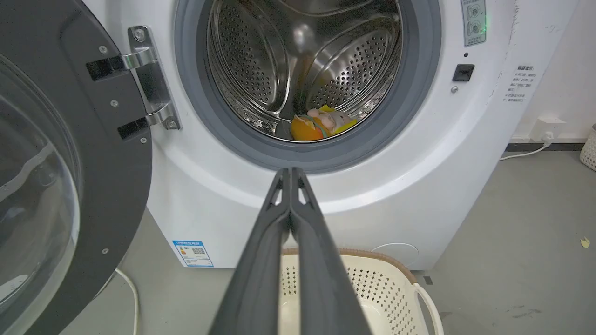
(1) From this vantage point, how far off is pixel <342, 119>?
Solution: 604mm
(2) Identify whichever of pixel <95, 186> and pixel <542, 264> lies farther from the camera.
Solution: Pixel <542, 264>
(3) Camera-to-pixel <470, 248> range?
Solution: 603mm
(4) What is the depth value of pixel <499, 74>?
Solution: 269mm
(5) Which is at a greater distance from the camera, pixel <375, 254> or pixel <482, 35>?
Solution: Pixel <375, 254>
